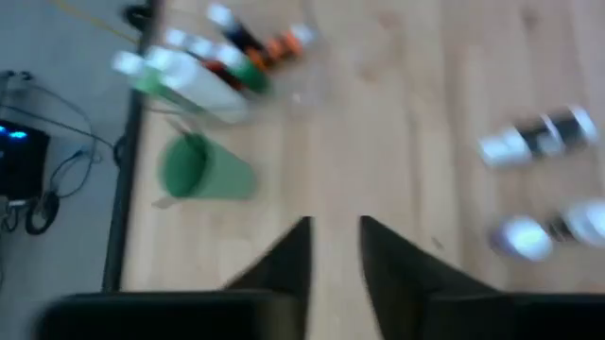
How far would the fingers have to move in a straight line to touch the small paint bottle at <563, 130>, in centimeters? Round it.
About 33 centimeters.
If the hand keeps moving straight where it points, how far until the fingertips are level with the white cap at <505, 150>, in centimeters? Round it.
Still 23 centimeters.
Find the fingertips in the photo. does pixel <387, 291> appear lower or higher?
In the photo, pixel <387, 291> appears lower than the fingertips.
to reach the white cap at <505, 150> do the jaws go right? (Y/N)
Y
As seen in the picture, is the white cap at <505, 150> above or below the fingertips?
The white cap at <505, 150> appears above the fingertips in the picture.
